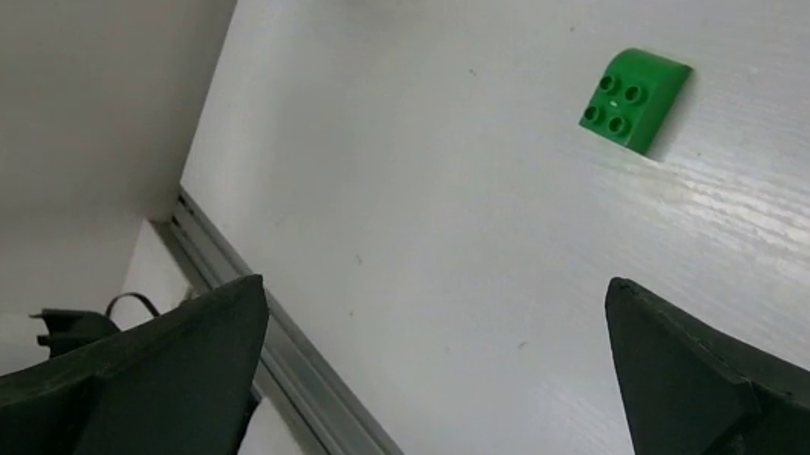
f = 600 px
The green brick at (637, 90) measures 3.4 centimetres across.
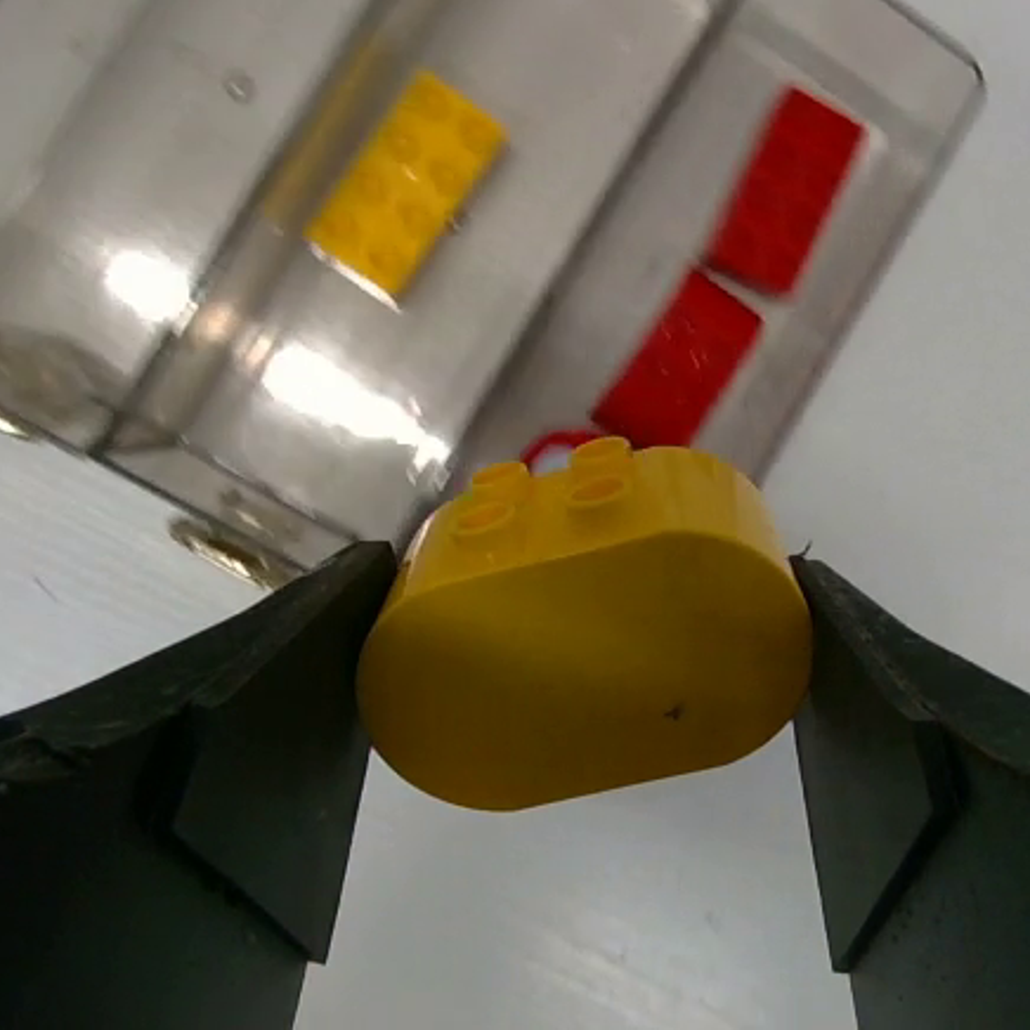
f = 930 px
The yellow brick at (379, 225) measures 3.3 centimetres across.
